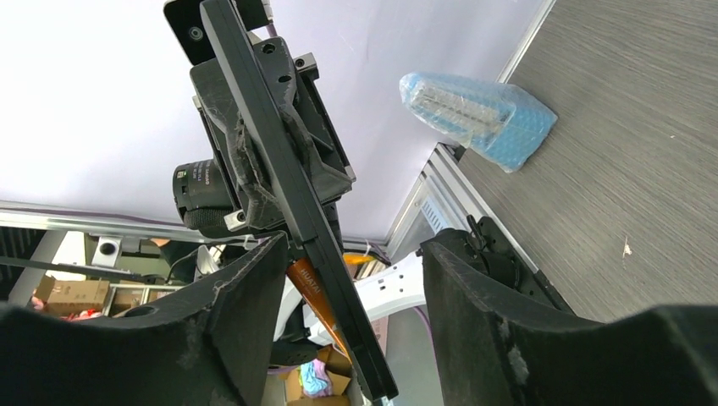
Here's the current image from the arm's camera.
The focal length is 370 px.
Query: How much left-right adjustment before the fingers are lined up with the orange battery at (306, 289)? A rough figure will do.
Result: From here, 17 millimeters to the left.
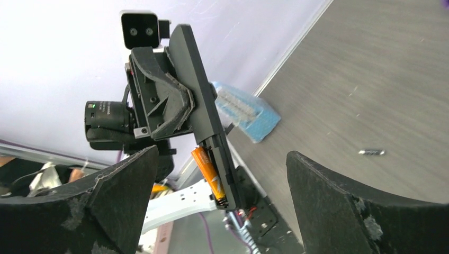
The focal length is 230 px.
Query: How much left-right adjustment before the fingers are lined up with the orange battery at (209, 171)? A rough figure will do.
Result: From here, 9 millimeters to the left.
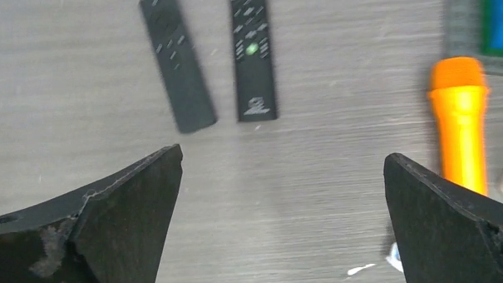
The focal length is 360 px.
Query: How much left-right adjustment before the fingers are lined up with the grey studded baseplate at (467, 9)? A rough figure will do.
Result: From here, 187 millimeters to the right.
